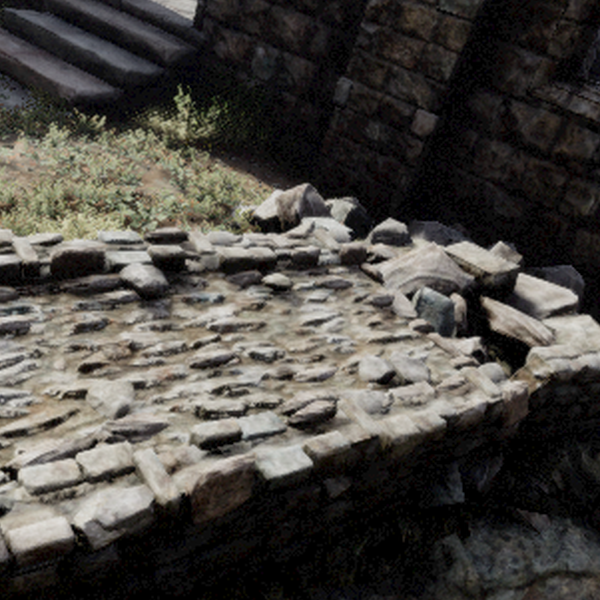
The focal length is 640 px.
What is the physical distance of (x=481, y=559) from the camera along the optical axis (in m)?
3.85

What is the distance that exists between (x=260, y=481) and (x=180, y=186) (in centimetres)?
490

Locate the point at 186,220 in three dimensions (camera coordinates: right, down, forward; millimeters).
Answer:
(-1124, -771, 6372)

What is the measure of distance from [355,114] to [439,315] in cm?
390

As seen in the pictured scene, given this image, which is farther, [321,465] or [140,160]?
[140,160]

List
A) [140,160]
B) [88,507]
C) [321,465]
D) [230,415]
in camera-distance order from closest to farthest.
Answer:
[88,507] < [321,465] < [230,415] < [140,160]

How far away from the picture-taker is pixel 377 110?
784cm

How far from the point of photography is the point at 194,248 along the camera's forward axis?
419 cm

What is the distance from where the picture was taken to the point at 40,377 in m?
2.97

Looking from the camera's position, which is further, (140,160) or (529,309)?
(140,160)

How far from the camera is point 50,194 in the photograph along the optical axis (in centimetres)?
565

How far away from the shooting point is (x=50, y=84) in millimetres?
8042

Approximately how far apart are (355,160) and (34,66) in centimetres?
419

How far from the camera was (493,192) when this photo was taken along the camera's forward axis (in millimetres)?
7686

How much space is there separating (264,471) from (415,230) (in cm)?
481

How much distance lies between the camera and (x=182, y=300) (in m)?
3.79

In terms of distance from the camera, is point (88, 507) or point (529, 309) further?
point (529, 309)

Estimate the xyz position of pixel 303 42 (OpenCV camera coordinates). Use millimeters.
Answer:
(51, -3320, 8532)

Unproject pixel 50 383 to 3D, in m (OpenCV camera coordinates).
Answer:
(-1.16, 0.40, 2.96)

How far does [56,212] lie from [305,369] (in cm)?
313

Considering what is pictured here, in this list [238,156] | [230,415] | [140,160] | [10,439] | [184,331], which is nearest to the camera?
[10,439]

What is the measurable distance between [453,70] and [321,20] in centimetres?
203

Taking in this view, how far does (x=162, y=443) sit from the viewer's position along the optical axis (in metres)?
2.80
